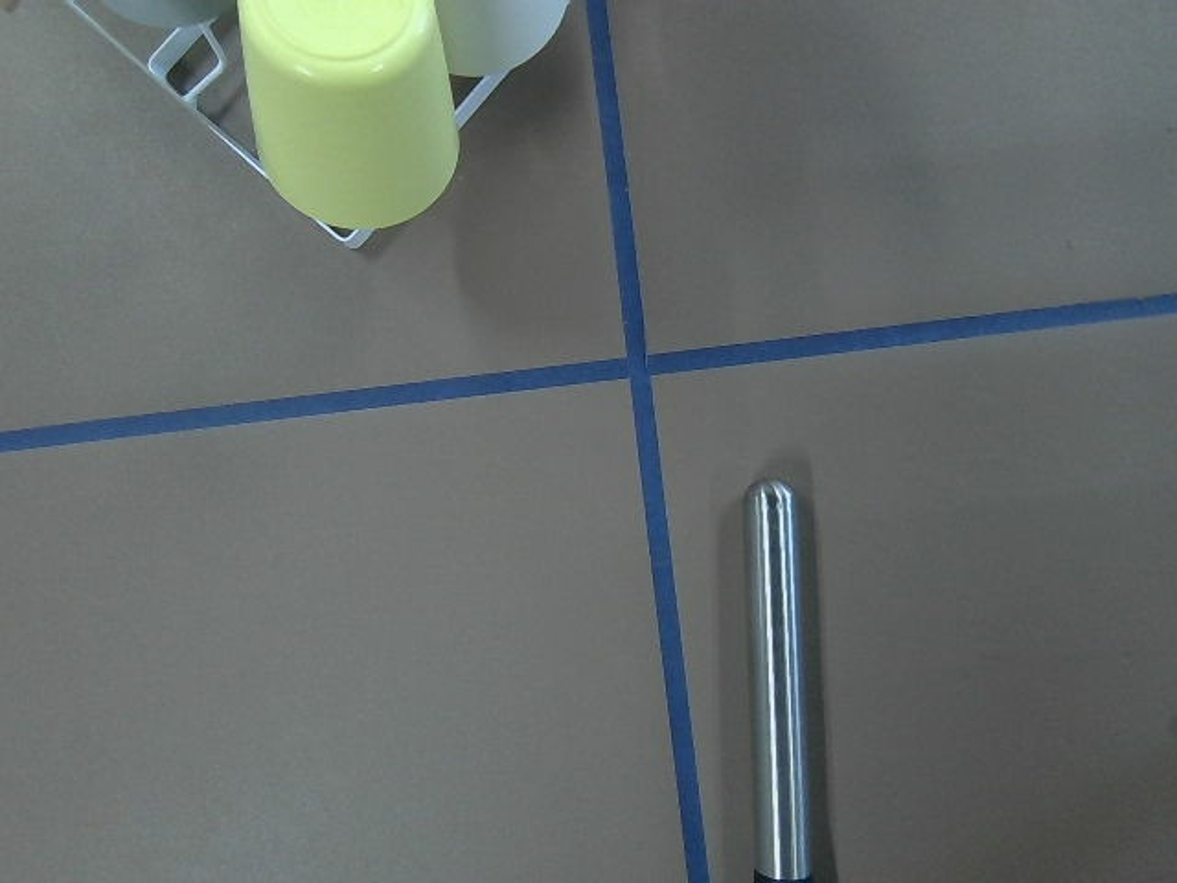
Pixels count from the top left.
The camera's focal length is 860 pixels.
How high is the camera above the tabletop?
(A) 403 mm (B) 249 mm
(A)

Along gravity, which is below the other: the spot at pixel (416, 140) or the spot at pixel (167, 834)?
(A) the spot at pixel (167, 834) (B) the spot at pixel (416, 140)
(A)

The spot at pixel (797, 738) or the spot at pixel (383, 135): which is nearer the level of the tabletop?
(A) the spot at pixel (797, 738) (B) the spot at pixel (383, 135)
(A)

